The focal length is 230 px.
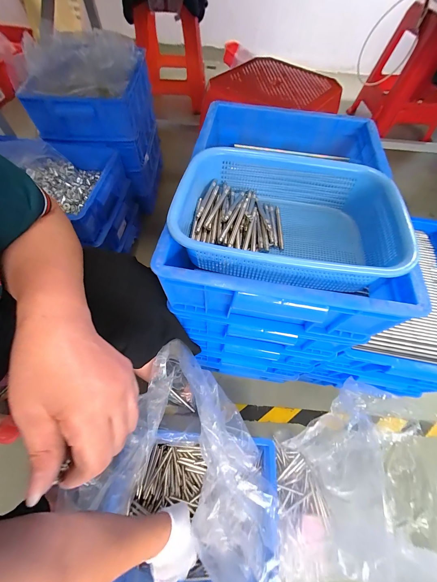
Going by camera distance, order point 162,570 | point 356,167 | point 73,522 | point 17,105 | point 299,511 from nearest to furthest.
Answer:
point 73,522, point 356,167, point 162,570, point 299,511, point 17,105

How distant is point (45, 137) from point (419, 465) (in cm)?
135.0

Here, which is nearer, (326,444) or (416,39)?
(326,444)

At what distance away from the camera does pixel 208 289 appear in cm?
26.8

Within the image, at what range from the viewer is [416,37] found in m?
1.118

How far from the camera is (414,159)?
47.76 inches

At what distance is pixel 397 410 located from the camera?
1.980ft

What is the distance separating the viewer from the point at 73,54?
701 millimetres

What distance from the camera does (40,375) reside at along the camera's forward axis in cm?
16.0

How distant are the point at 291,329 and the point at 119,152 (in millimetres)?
758

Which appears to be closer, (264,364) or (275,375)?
(264,364)

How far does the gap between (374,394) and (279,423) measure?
9.98 inches

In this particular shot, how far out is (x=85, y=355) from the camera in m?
0.178

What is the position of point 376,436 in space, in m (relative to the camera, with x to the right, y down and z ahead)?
(0.385, 0.354, 0.560)

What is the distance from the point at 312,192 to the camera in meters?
0.381

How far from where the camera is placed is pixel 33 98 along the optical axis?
1.950 feet

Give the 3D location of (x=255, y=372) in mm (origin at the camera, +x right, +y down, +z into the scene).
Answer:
(97, 212, 598)

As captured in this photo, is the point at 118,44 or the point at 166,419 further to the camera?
the point at 118,44

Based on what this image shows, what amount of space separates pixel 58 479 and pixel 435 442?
87.2 cm

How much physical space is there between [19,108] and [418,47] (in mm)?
2131

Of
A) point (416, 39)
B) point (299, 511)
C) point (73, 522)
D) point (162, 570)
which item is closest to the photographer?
point (73, 522)

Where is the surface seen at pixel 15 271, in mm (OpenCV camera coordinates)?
(-198, -19, 224)

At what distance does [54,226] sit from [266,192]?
0.318m
